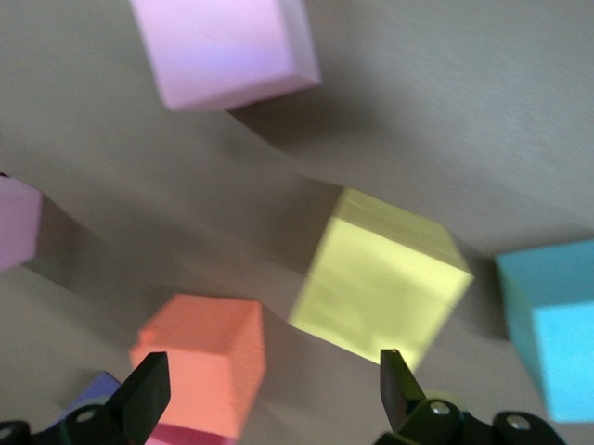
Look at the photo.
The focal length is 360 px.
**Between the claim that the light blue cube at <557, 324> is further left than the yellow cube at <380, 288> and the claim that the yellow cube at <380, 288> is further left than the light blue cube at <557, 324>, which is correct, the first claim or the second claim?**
the second claim

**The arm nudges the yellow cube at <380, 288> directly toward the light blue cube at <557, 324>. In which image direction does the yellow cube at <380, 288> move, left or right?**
right

